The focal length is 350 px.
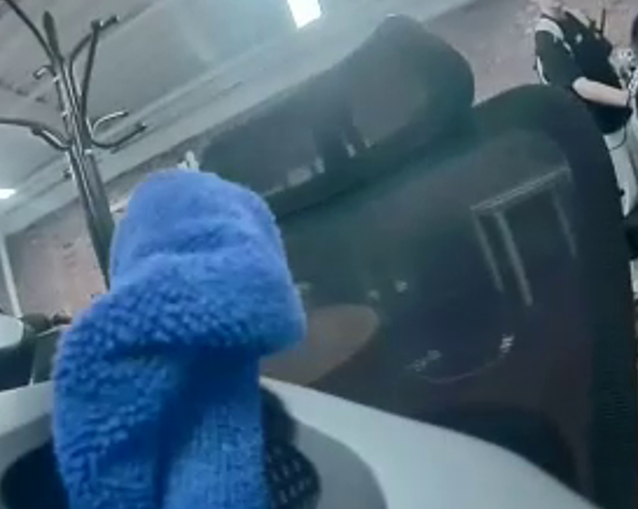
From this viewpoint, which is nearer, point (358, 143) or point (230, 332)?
point (230, 332)

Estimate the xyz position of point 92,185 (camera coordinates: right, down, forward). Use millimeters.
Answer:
(-384, -114, 515)

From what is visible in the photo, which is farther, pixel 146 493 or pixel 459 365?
pixel 459 365

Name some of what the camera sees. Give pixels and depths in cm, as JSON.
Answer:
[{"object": "cloth", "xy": [174, 372], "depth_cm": 6.1}]

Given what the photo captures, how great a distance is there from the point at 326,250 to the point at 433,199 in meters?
0.123

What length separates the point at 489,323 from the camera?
1.086 ft

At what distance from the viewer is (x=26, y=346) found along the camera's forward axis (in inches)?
5.56

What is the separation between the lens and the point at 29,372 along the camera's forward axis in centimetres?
14.7

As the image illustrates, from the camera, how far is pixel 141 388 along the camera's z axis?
5.8 centimetres

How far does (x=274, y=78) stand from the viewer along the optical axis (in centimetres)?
272.9

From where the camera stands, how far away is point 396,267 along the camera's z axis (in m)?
0.374

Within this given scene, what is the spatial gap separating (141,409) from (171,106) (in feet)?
9.987

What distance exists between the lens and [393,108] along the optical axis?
35.8cm

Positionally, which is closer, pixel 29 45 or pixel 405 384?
pixel 405 384

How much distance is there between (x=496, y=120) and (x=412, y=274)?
0.533ft

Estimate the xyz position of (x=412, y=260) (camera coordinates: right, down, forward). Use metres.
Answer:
(0.090, 0.006, 0.367)

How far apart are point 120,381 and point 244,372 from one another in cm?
2.6

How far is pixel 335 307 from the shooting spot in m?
0.398
